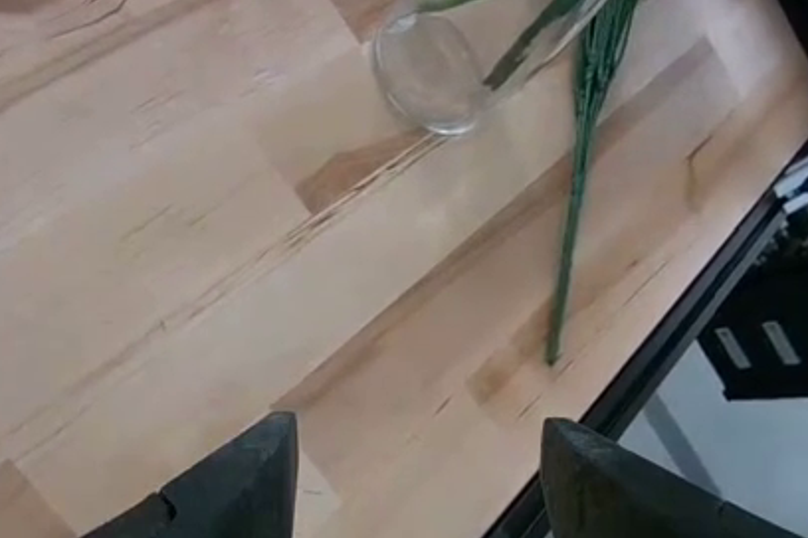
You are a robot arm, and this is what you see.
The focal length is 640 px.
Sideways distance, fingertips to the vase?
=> Right by 35 mm.
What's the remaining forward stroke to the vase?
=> About 215 mm.
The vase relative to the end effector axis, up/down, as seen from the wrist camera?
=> Up by 88 mm.
